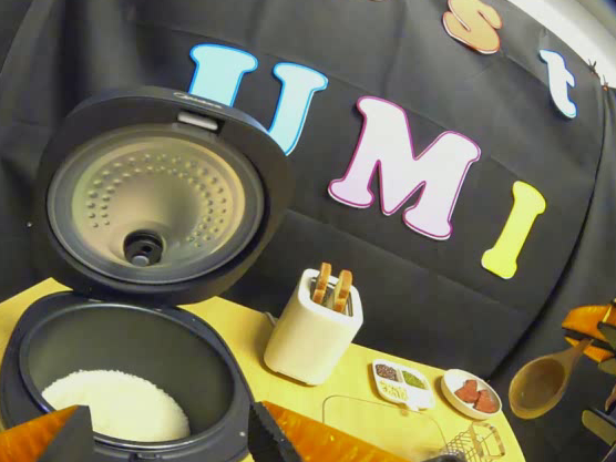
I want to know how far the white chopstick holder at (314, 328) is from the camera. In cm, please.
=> Its depth is about 56 centimeters.
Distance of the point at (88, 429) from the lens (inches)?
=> Approximately 4 inches.
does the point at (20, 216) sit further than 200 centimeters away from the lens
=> no
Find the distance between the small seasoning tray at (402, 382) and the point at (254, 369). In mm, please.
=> Just about 355 millimeters.
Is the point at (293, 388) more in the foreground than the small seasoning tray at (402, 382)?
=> yes
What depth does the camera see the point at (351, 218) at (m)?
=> Approximately 0.85 meters.
